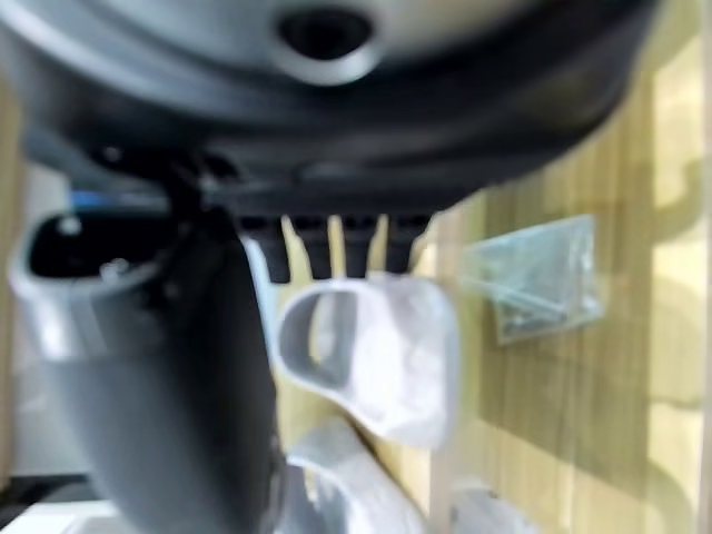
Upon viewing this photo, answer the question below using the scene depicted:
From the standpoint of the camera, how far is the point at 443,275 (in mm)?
154

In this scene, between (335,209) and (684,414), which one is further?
(684,414)

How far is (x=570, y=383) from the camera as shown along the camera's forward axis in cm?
28.7

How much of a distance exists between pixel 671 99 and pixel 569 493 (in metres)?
0.307

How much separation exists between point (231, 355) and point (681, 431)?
0.894 feet

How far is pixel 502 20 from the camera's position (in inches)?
1.56

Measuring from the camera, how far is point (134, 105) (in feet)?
0.145

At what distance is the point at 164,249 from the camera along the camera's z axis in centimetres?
6.0

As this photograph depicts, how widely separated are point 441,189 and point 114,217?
6.0cm

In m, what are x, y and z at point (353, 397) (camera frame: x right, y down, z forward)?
(0.000, 0.074, 0.208)

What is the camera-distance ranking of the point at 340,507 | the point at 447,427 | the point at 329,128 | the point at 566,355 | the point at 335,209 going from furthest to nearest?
the point at 566,355 > the point at 340,507 > the point at 447,427 > the point at 335,209 > the point at 329,128

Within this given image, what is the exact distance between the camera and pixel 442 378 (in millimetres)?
149

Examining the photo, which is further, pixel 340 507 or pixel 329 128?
pixel 340 507

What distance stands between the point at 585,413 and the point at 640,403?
5.1 centimetres

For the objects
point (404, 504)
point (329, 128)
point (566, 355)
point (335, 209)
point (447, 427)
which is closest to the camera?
point (329, 128)

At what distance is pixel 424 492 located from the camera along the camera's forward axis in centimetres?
17.1

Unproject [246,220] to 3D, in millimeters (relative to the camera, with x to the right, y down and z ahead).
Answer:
(-31, -17, 99)

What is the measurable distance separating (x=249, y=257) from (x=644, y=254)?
0.265 m

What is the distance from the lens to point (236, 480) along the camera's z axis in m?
0.079

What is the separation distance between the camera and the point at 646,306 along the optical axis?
224 mm

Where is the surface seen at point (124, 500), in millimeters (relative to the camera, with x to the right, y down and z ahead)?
(-47, 46, 69)
